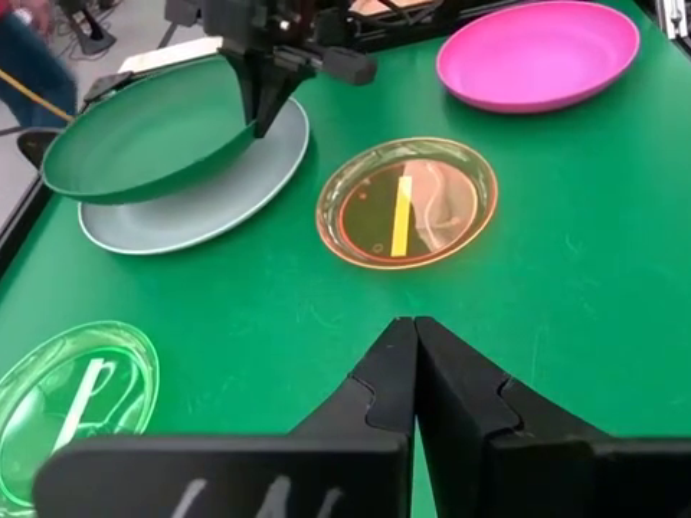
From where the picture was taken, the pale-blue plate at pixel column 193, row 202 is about 0.493 m away.
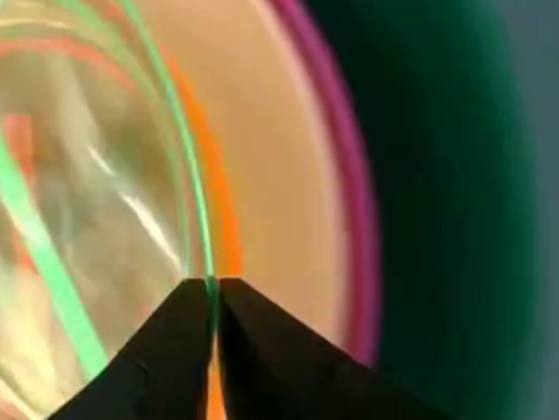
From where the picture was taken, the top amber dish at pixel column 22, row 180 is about 0.144 m away.
